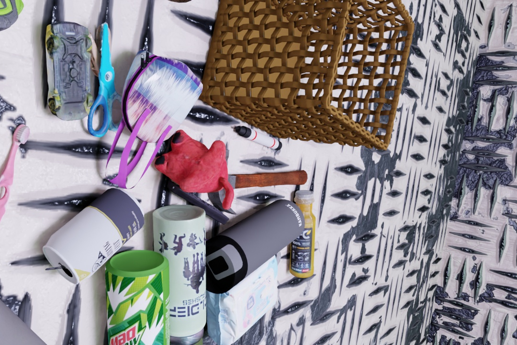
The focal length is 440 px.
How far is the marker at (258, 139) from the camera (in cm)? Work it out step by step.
Opposite edges: (234, 127), (281, 146)
Real span parallel to the image plane ≈ 9.3 cm
Span in the image = √((281 - 234)² + (146 - 127)²) = 51 px
Depth = focal length · real span / span in the image = 440 · 9.3 / 51 = 80.2 cm
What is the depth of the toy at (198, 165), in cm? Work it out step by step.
Opposite edges: (154, 160), (233, 195)
Real span parallel to the image plane ≈ 12.4 cm
Span in the image = √((233 - 154)² + (195 - 160)²) = 86 px
Depth = focal length · real span / span in the image = 440 · 12.4 / 86 = 63.4 cm
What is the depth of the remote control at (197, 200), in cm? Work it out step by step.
Opposite edges: (167, 182), (227, 221)
Real span parallel to the image plane ≈ 11.2 cm
Span in the image = √((227 - 167)² + (221 - 182)²) = 72 px
Depth = focal length · real span / span in the image = 440 · 11.2 / 72 = 68.4 cm
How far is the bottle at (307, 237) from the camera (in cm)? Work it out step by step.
Opposite edges: (305, 190), (301, 278)
Real span parallel to the image plane ≈ 19.0 cm
Span in the image = √((305 - 301)² + (278 - 190)²) = 88 px
Depth = focal length · real span / span in the image = 440 · 19.0 / 88 = 95.0 cm
